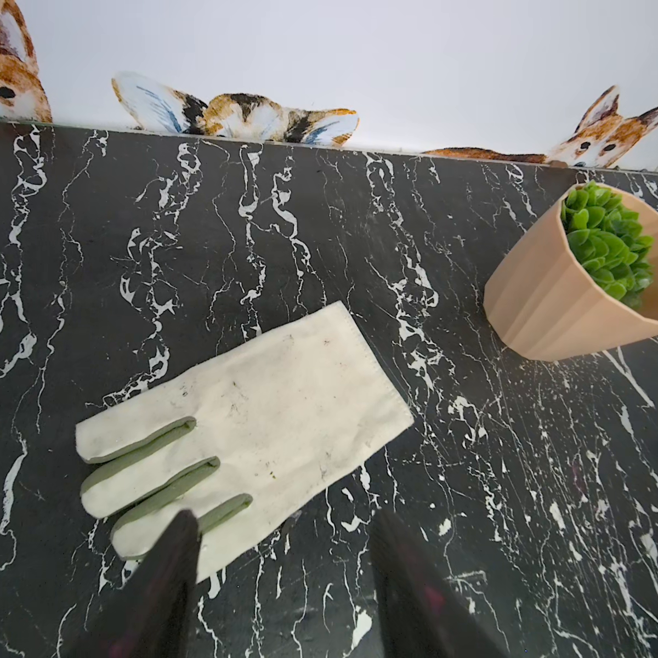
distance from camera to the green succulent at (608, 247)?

roughly 30.0 centimetres

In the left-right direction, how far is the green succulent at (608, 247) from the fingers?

26.1 centimetres to the right

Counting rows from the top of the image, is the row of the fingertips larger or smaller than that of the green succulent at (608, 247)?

larger

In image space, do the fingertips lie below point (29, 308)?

yes

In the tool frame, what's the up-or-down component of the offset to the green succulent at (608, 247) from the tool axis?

0.3 centimetres up

